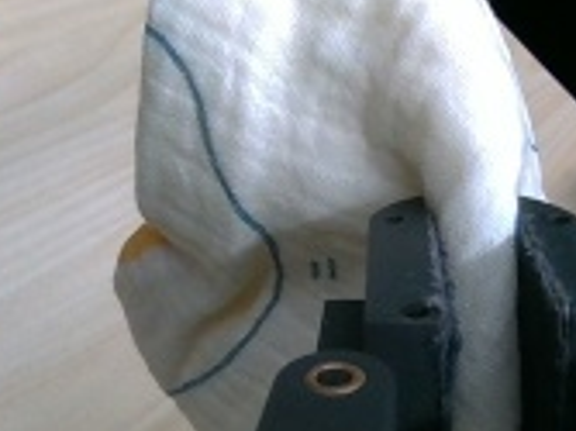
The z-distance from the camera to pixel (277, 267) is 5.1 in.
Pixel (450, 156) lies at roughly 3.9 in from the camera.
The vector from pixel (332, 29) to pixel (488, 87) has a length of 1.1 in.
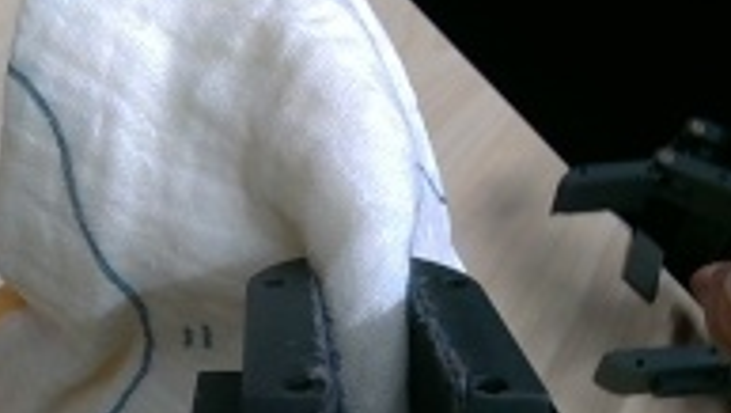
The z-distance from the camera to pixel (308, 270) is 4.2 in.
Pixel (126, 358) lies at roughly 5.1 in from the camera.
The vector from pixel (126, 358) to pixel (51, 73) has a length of 1.8 in.
